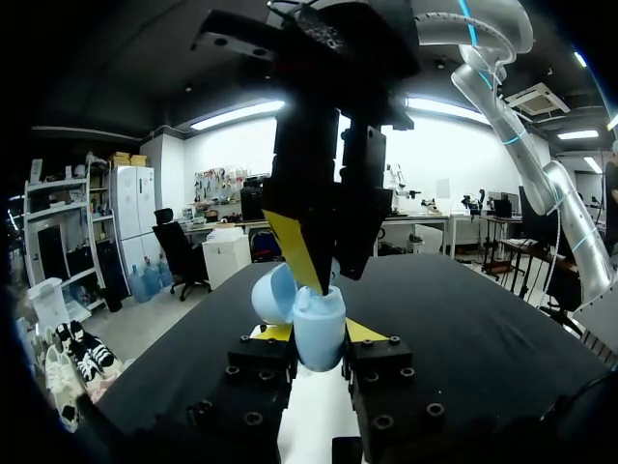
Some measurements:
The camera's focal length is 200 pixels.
Work out how far the surface at column 231, row 134 is from the camera's viewpoint. (in m) Just the number.

2.92

Work out how far the surface at column 194, row 148 is from the camera's viewpoint. (in m) Just the number.

2.98

Work out how far the surface at column 428, row 171 is from the camera's viewpoint. (in m) Just the number.

2.75

Work out how far the surface at column 209, row 289 is from the camera's viewpoint. (in m) Just the number.

2.26

Work out how far the surface at column 461, row 100 is from the camera's viewpoint. (in m) Just the number.

2.02

Work out how far the surface at column 384, row 237 is from the camera's viewpoint. (in m) Just the number.

3.06

How far from the camera would you say the surface at column 436, row 386 is (m)? Just the number.

0.16

